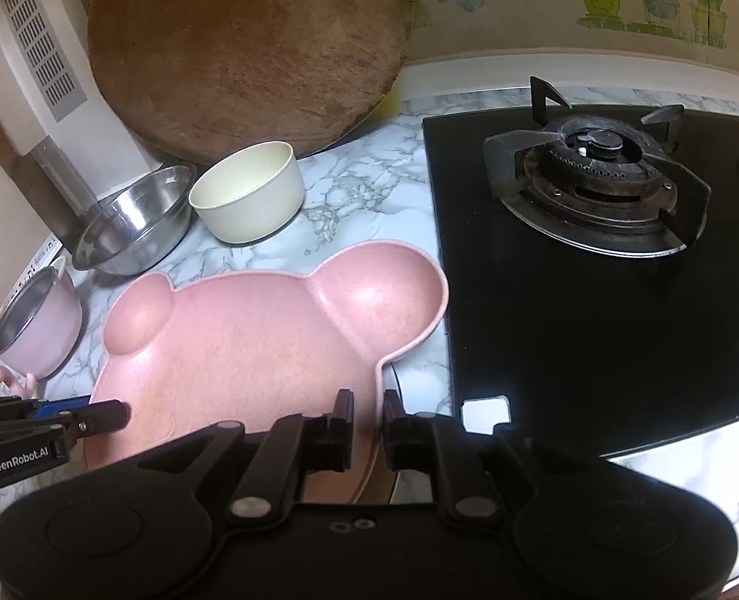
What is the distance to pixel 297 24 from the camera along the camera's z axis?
0.315 m

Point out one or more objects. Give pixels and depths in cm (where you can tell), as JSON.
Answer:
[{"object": "black gas hob", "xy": [600, 247], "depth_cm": 22.9}, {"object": "cream bowl", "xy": [248, 190]}, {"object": "pink steel-lined cup", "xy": [37, 321], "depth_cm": 26.7}, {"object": "steel bowl", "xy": [132, 224], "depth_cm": 42.3}, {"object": "pink bear-shaped plate", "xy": [250, 339], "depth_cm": 21.1}, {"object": "round wooden board", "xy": [250, 52], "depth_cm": 33.4}]

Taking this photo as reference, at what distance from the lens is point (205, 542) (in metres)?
0.044

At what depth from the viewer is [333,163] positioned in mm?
417

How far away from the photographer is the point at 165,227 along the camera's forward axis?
350 millimetres

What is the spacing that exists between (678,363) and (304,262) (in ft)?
0.928

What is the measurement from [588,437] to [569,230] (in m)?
0.151

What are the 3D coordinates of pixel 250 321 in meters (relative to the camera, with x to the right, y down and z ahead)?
(-0.068, 0.012, 0.213)

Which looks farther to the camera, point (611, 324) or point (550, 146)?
point (550, 146)

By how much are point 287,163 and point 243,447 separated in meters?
0.284

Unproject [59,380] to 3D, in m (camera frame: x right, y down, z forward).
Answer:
(-0.330, 0.083, 0.302)

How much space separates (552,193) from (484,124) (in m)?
0.172

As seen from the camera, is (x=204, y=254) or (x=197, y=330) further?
(x=204, y=254)

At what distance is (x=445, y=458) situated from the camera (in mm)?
74

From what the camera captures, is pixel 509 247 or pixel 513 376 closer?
pixel 513 376

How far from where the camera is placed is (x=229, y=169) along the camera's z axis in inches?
14.71

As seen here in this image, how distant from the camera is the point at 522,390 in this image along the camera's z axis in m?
0.187

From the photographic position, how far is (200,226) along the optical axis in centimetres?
40.5
